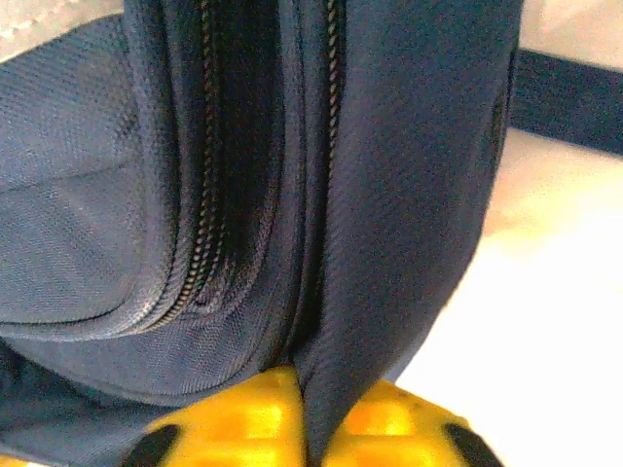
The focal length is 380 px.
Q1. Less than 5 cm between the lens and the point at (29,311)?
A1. Nope.

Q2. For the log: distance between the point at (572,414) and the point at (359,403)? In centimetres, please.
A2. Roughly 12 cm.

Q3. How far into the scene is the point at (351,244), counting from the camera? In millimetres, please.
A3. Roughly 67 mm.

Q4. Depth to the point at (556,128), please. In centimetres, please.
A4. Roughly 13 cm.

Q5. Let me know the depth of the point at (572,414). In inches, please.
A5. Roughly 6 in.

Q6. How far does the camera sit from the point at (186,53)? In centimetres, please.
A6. Roughly 7 cm.

